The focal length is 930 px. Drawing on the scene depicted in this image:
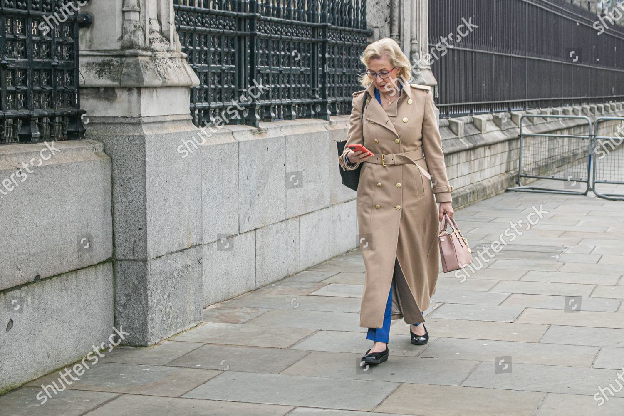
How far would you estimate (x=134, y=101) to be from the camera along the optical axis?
5.73 metres

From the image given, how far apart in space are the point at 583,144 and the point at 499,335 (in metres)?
16.0

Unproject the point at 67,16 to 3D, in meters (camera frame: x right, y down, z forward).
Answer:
(-1.51, -1.18, 5.71)

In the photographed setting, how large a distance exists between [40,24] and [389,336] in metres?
2.89

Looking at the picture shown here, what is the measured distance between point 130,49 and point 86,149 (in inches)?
27.2

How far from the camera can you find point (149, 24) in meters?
5.86

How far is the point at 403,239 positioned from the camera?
554 centimetres

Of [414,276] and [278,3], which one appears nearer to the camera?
[414,276]

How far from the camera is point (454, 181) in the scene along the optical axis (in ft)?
42.4

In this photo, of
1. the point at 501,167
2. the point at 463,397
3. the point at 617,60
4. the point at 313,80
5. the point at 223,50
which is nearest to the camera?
the point at 463,397

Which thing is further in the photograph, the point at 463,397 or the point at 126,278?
the point at 126,278

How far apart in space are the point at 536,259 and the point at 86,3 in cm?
523

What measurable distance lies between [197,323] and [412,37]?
5.40m

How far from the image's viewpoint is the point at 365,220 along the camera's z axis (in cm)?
554

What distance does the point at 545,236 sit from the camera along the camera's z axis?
1068 cm

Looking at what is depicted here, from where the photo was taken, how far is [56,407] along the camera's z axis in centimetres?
472

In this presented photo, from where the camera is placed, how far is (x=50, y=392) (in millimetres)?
4969

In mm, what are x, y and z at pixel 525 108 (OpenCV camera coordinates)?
(4187, -1957, 18219)

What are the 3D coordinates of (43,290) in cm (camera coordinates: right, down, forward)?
(-150, 46, 517)

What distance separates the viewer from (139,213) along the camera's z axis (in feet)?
18.9

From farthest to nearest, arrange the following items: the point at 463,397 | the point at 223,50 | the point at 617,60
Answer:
the point at 617,60, the point at 223,50, the point at 463,397

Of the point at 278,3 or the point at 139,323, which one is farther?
the point at 278,3

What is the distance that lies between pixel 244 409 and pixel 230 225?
2721 mm
